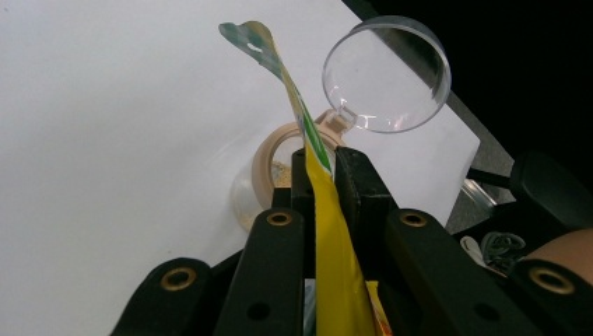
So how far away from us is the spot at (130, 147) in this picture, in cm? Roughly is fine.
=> 26cm
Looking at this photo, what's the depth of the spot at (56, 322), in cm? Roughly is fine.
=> 21cm
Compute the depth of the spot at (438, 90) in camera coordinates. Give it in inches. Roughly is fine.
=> 7in
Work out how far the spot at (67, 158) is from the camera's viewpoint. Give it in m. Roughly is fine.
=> 0.24m
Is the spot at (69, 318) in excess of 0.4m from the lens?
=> No
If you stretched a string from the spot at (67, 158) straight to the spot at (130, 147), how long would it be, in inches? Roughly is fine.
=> 2in
